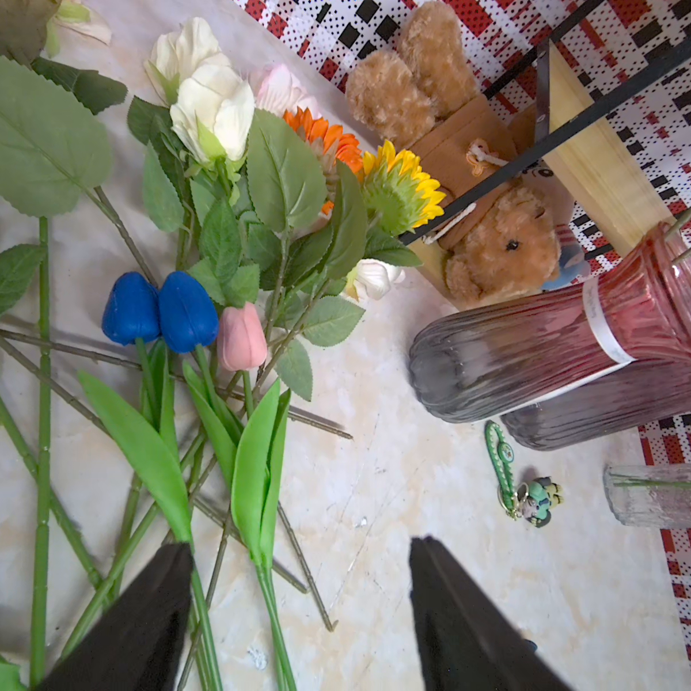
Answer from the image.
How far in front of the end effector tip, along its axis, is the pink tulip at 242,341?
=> 16.5 centimeters
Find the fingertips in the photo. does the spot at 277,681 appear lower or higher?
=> Lower
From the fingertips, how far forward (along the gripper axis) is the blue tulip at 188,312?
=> 15.2 centimeters
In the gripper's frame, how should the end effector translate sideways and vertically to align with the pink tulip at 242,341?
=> Left: 3.8 centimeters; down: 2.7 centimeters
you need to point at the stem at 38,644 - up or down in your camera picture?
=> Down
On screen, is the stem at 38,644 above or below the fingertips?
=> Below
